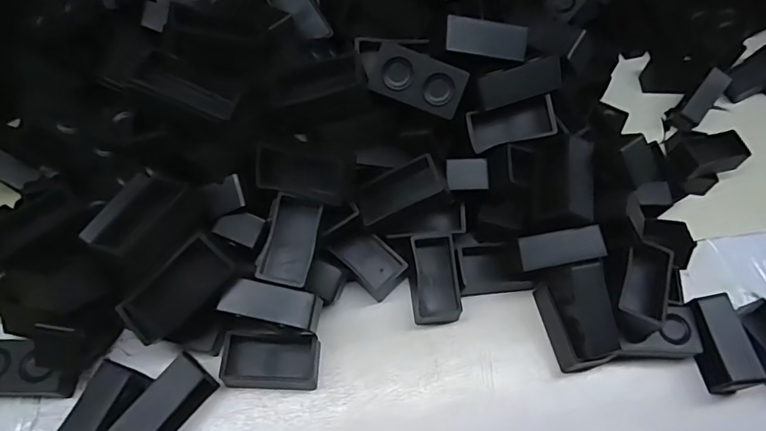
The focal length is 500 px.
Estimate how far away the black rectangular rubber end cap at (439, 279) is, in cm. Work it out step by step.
Endpoints: (427, 233), (439, 323)
True size: about 4.6 cm
Size in the image = sqrt((439 - 427)^2 + (323 - 233)^2) = 91 px
Distance = focal length * true size / size in the image = 500 * 4.6 / 91 = 25.3 cm
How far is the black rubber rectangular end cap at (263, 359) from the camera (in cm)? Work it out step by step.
Endpoints: (221, 359), (319, 363)
True size: about 4.5 cm
Size in the image = sqrt((319 - 221)^2 + (363 - 359)^2) = 98 px
Distance = focal length * true size / size in the image = 500 * 4.5 / 98 = 23.0 cm
